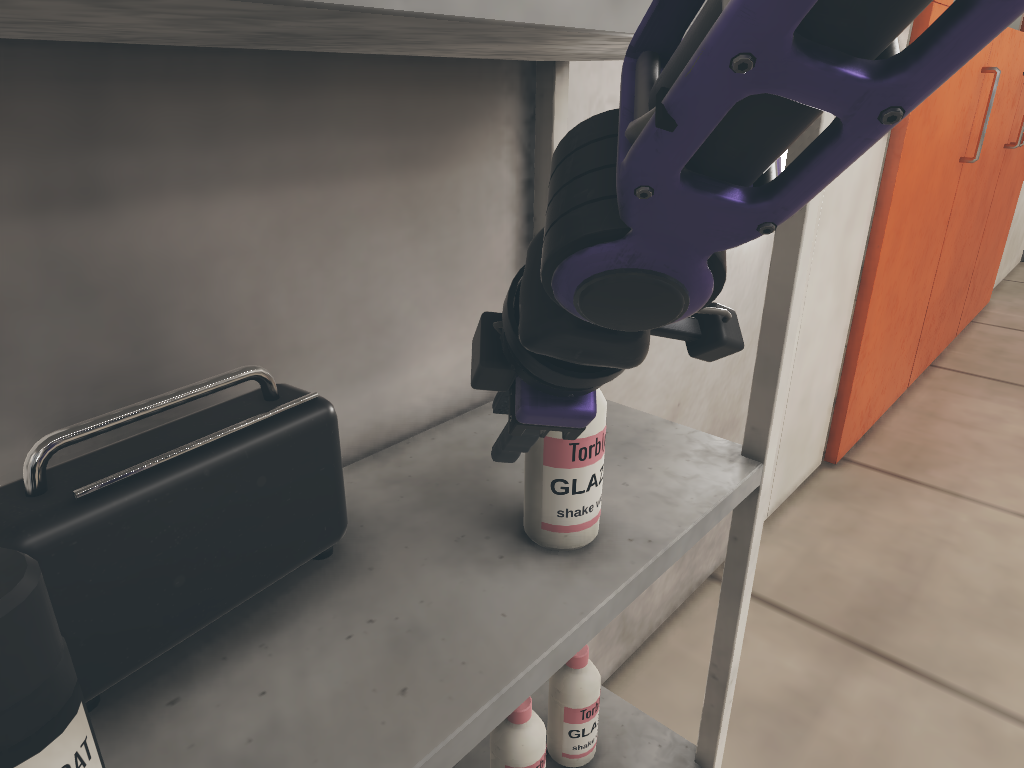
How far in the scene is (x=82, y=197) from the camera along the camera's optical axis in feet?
1.76

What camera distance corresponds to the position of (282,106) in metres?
0.64

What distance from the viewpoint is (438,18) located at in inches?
12.01

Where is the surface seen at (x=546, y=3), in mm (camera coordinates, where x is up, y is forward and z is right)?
(189, 349, 17)

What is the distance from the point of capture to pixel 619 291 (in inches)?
9.68

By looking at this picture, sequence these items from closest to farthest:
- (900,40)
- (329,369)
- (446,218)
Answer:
(329,369) < (446,218) < (900,40)

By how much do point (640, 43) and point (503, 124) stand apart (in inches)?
26.01

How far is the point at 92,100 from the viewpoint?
52.4 centimetres

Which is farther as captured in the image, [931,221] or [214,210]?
[931,221]

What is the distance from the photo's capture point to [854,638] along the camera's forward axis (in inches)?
65.24

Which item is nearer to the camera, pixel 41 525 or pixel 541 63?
pixel 41 525

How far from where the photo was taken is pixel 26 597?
296 mm

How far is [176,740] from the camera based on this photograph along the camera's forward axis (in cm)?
45.9

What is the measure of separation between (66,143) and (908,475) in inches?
99.04

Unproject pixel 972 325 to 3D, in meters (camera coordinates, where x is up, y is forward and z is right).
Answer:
(0.319, 3.839, 2.509)

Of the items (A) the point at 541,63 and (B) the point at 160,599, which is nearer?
(B) the point at 160,599

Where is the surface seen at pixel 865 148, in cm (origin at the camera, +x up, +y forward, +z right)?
(6.2, 18.6, 9.3)

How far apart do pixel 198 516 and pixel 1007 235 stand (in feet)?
15.69

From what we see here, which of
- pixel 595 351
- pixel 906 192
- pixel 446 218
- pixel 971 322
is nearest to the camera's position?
pixel 595 351

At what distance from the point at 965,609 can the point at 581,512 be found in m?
1.61

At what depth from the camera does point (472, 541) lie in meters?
0.66

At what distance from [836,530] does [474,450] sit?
162.3 centimetres

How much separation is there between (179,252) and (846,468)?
232.1cm
